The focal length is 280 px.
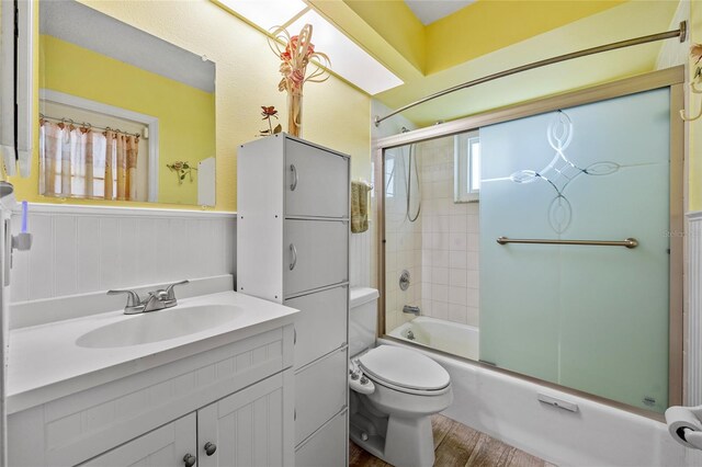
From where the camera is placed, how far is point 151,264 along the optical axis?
1104 mm

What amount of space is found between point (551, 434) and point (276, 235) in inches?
68.7

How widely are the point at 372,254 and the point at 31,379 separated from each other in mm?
1847

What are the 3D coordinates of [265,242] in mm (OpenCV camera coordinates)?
(-349, 38, 1161)

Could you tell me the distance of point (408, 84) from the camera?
2.06m

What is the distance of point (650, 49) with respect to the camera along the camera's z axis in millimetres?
1621

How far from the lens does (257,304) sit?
1102 mm

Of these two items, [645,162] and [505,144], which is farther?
[505,144]

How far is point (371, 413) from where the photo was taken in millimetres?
1622

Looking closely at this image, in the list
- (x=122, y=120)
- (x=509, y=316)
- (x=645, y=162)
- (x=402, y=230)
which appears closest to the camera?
(x=122, y=120)

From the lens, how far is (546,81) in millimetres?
1932

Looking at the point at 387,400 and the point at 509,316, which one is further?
the point at 509,316

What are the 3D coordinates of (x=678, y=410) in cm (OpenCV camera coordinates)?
(107, 58, 92)

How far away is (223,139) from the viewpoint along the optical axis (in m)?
1.33

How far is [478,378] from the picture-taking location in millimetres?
1711

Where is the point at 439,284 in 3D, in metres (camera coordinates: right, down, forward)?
(0.85, 0.49, 2.71)

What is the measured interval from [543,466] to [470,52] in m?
2.37

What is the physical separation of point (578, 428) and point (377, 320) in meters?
1.26

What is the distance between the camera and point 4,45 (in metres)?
0.36

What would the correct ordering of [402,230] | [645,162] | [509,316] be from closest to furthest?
[645,162]
[509,316]
[402,230]

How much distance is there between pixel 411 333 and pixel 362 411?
3.00 feet

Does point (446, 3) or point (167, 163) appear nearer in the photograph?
point (167, 163)

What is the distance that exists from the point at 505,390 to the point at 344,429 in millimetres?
951
